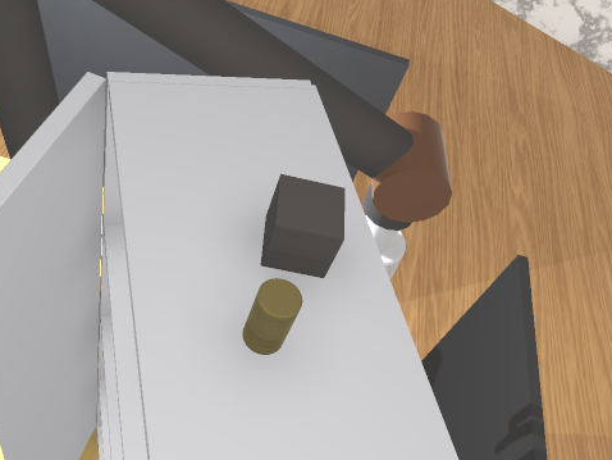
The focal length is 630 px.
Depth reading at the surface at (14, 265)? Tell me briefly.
Roughly 15.8 inches from the viewpoint.

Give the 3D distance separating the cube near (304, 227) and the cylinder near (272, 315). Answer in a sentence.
I get 2.5 inches.

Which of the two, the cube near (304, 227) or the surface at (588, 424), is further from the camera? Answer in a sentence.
My answer is the surface at (588, 424).

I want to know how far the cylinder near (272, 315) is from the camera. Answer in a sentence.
It's about 12.0 inches away.

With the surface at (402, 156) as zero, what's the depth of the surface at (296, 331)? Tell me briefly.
Looks like -11.1 inches.

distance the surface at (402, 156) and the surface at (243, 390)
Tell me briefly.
approx 14.6 inches

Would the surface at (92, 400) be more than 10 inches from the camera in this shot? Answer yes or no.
yes

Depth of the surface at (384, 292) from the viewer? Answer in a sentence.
The surface at (384, 292) sits about 15.2 inches away.

